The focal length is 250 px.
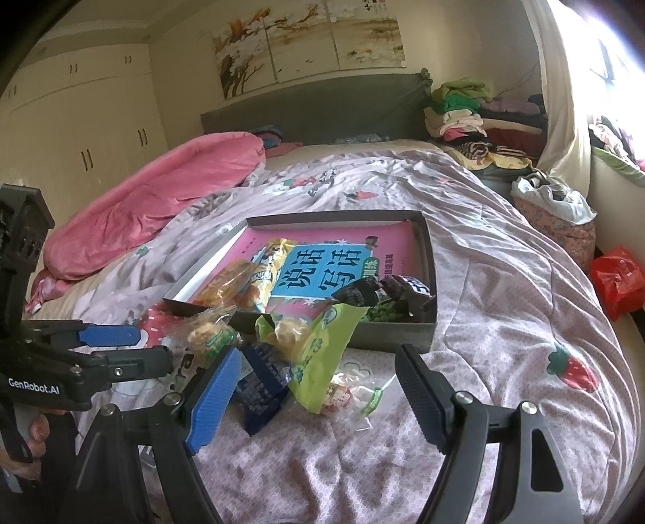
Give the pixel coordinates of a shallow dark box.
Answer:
(427, 258)

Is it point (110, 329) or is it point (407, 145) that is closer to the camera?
point (110, 329)

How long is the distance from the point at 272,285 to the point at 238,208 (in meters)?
0.339

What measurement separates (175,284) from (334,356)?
0.797 ft

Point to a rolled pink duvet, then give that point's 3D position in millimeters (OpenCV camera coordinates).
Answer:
[153,202], at (-532, -256, 634)

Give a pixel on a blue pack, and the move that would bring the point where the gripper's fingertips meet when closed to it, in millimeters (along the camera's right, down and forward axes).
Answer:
(260, 387), offset (-47, 45, 47)

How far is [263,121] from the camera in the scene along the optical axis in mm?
1896

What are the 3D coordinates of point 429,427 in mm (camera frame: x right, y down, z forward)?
(38, 50, 68)

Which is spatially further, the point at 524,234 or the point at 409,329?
the point at 524,234

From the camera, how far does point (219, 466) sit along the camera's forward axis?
13.4 centimetres

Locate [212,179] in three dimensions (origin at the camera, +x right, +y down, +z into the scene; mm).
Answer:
(-400, -381, 804)

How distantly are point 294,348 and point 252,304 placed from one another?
92 millimetres

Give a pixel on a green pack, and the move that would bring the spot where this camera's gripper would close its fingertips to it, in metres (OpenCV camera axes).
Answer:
[323, 355], offset (0.001, 0.010, 0.022)

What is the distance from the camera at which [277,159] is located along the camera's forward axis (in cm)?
144.8

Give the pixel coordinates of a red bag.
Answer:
[617, 282]

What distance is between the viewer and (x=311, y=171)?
29.88 inches

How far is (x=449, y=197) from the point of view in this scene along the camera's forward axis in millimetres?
445

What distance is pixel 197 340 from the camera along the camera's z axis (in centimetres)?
17.9

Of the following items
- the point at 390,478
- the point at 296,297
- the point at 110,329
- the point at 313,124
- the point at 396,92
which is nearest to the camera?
the point at 390,478

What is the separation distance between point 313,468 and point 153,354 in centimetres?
12.4

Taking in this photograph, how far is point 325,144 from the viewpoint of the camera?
1717 mm

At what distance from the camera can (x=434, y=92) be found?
132.1 centimetres
